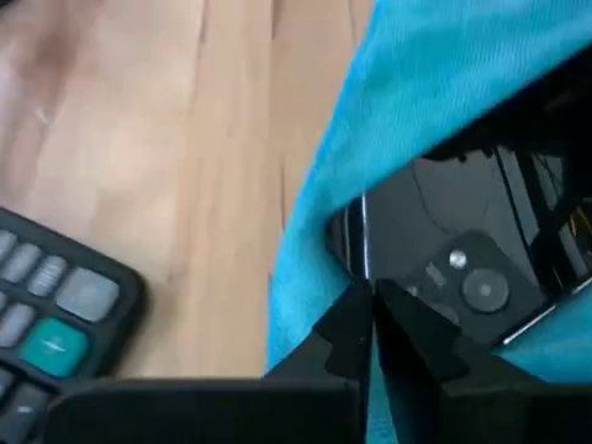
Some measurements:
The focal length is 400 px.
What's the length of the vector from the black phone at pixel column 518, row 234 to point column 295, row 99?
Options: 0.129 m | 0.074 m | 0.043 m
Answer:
0.129 m
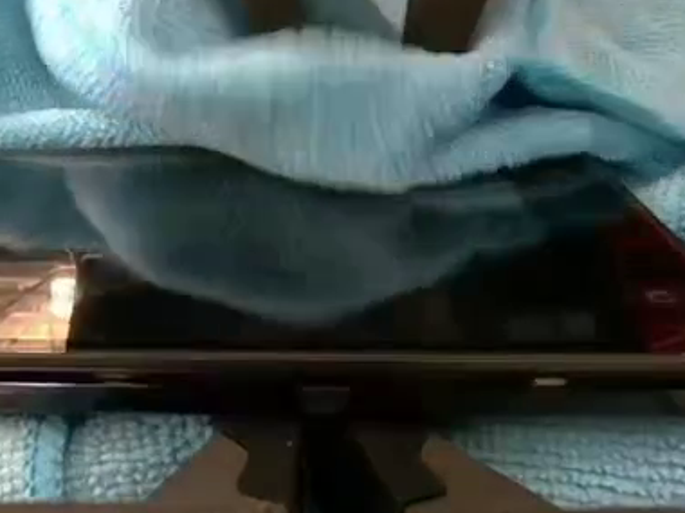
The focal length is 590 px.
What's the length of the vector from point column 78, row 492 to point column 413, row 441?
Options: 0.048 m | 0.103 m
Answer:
0.048 m
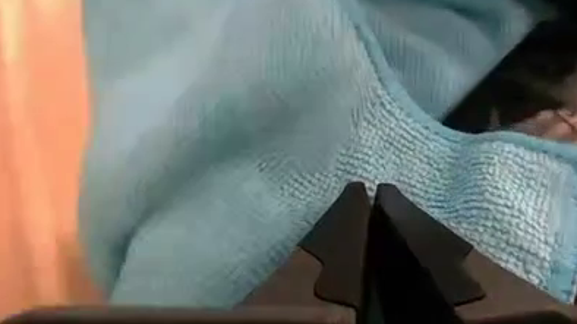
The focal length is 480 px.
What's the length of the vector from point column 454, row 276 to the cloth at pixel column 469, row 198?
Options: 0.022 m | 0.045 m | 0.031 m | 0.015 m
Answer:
0.045 m
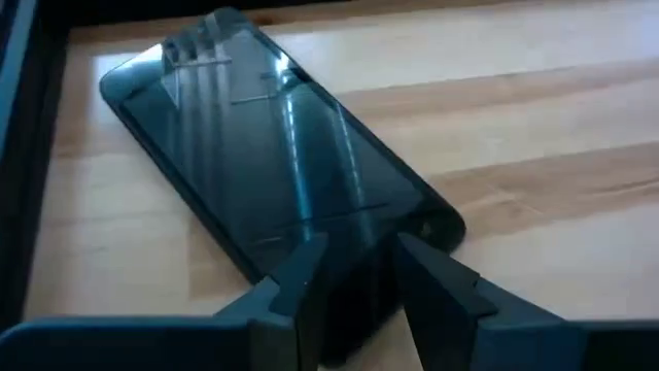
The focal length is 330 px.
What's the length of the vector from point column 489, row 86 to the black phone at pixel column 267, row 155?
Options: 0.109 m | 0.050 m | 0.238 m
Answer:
0.109 m
